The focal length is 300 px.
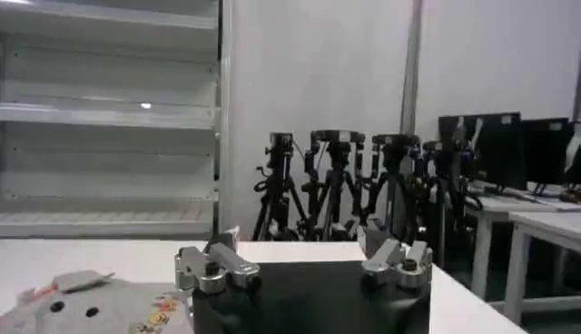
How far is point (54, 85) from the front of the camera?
4.218ft

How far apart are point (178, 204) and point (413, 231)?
3.296 feet

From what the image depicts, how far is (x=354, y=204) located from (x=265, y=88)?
782 mm

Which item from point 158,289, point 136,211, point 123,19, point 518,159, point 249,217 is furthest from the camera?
point 249,217

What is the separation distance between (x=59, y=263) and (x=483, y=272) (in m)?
1.525

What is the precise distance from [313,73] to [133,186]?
1.103 metres

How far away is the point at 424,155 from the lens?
1.379 metres

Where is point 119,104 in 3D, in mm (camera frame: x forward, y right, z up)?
(1332, -781, 303)

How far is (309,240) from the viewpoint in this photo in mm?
1238

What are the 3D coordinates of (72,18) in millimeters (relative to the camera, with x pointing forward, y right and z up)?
(1014, -757, 525)

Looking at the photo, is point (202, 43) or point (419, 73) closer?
point (202, 43)

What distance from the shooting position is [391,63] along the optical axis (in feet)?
5.884

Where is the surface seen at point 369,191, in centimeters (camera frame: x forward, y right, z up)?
(147.7, 37.1, -8.9)

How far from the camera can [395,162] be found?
1.364m

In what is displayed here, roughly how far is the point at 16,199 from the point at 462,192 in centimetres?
188.2

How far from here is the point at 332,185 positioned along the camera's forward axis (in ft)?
4.262

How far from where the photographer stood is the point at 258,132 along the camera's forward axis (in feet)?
5.383

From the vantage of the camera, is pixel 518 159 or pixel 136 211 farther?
pixel 518 159

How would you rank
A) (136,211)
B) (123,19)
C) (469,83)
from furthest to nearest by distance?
1. (469,83)
2. (136,211)
3. (123,19)

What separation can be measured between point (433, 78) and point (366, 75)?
44.0 centimetres

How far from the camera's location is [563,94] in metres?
2.016

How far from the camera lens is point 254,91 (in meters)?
1.622
